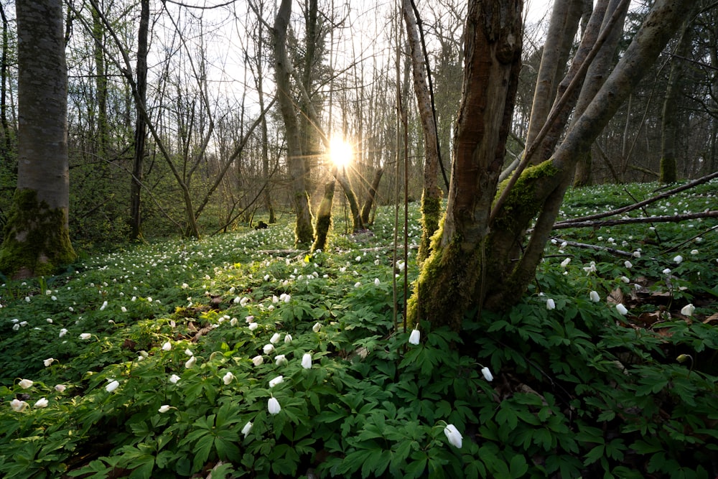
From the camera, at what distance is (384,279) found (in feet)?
10.5

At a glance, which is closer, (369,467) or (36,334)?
(369,467)

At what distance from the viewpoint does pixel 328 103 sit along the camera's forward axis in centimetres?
1312

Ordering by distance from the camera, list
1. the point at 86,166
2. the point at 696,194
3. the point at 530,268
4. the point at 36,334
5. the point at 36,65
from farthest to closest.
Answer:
the point at 86,166, the point at 696,194, the point at 36,65, the point at 36,334, the point at 530,268

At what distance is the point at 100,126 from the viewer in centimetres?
1353

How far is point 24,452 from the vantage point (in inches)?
66.2

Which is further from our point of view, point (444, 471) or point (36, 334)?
point (36, 334)

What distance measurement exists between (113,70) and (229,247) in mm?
12112

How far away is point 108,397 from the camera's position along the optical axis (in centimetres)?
196

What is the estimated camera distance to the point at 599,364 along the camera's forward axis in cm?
189

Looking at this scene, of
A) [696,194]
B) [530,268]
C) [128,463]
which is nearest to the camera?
[128,463]

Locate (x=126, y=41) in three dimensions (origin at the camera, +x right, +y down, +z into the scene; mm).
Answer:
(-9445, -8033, 11812)

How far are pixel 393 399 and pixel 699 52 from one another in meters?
24.3

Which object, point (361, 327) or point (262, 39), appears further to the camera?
point (262, 39)

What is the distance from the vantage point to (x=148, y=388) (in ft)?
6.45

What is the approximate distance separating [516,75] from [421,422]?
2175mm

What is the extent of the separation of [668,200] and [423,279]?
9.31 m

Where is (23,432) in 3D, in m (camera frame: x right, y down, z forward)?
(-2.14, 1.23, 1.86)

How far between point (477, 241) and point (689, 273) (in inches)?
123

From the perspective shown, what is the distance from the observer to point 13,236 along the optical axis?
6.50 metres

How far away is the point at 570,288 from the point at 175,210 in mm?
18778

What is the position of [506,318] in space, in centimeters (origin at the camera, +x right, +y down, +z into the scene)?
(111, 60, 220)

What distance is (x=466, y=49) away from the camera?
1789 mm
